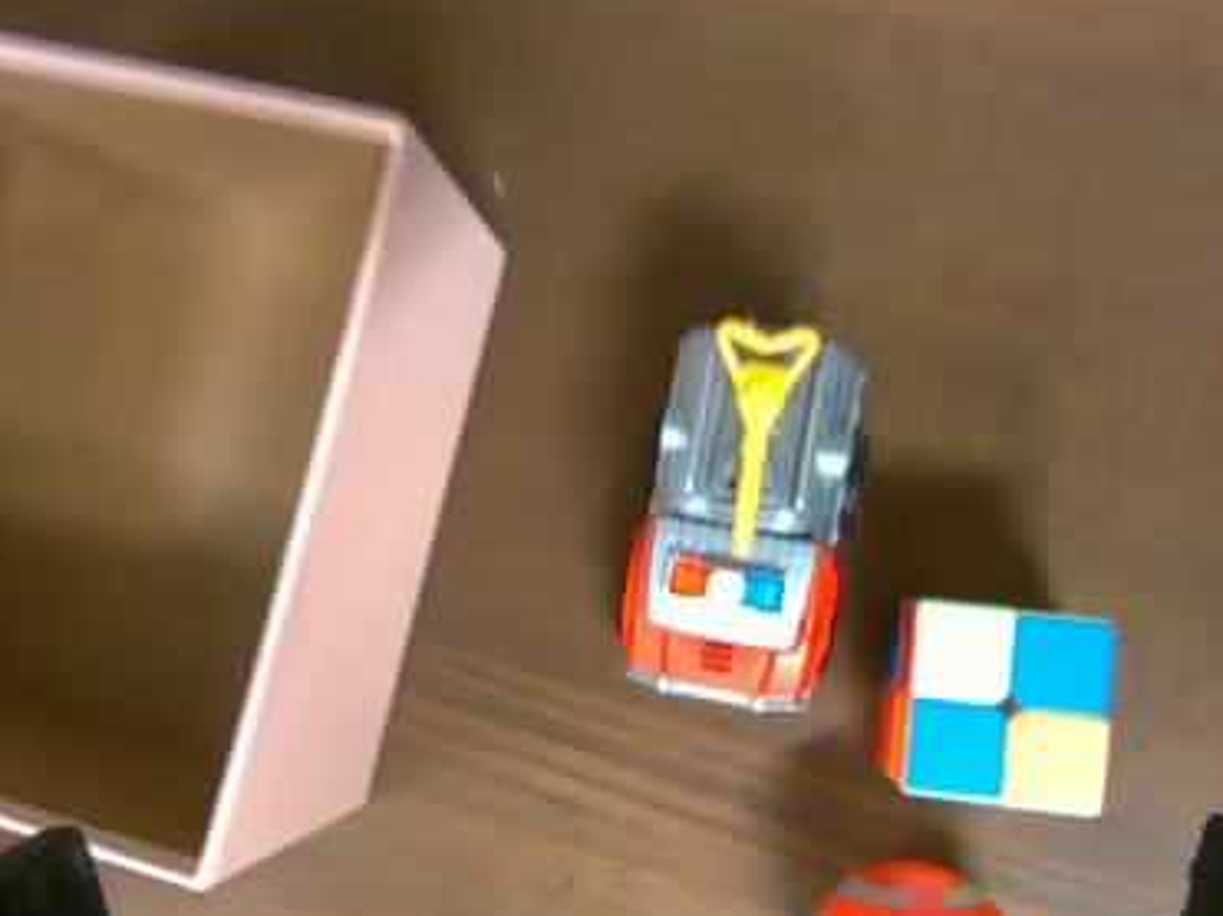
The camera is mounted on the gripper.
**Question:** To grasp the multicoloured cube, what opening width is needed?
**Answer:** Something like 2.1 inches.

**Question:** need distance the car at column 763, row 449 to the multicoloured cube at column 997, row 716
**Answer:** Straight line: 3.6 inches.

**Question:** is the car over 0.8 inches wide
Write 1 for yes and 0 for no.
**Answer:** 1

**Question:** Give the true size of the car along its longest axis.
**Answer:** Probably 4.0 inches.

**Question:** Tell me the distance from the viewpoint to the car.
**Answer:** Roughly 10.4 inches.

